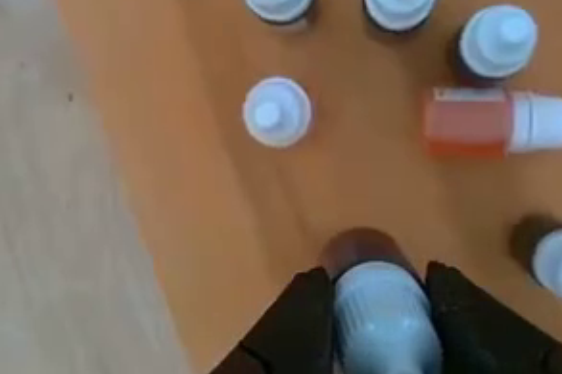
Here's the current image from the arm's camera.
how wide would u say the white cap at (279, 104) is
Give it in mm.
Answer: 17
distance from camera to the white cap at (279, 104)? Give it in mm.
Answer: 155
